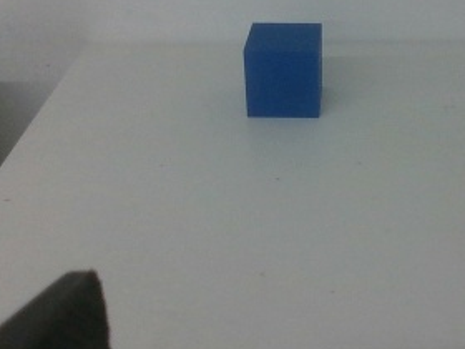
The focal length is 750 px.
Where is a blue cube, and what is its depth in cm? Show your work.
Location: (283, 44)
Edge pixels: (283, 24), (283, 117)
Size in pixels = 117 - 24 = 93 px
Physical size ≈ 6.7 cm
Distance from the camera = focal length * physical size / size in pixels = 750 * 6.7 / 93 = 54.0 cm
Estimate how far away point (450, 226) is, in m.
0.42
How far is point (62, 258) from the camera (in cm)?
40.1
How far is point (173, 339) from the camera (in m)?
0.35
